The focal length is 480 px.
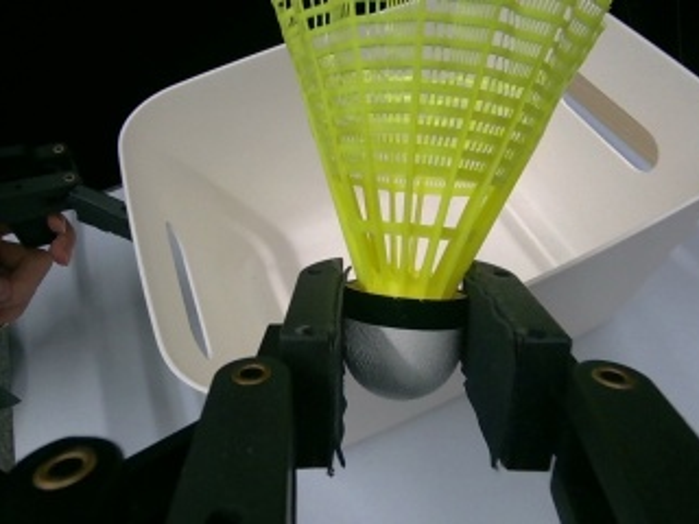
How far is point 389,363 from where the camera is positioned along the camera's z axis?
0.296 ft

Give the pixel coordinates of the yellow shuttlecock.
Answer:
(418,208)

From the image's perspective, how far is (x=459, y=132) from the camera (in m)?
0.077

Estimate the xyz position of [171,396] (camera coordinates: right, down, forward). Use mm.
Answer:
(-118, 89, 316)

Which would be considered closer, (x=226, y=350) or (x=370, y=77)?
(x=370, y=77)

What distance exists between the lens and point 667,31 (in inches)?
43.83

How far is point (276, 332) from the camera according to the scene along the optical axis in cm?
8.4

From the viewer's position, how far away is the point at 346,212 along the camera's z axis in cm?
8.9

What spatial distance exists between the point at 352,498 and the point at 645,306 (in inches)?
8.88

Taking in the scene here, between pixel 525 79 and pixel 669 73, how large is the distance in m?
0.206

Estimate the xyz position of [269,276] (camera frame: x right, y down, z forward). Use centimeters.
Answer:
(-5.9, 1.0, 35.3)

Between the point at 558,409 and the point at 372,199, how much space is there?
4.6 centimetres

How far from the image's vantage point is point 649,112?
24.2 centimetres

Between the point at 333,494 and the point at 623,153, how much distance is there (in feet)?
1.100

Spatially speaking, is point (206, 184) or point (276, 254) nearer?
point (206, 184)

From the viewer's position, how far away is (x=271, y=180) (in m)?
0.325

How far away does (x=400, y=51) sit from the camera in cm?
7.3

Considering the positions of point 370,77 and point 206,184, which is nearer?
point 370,77
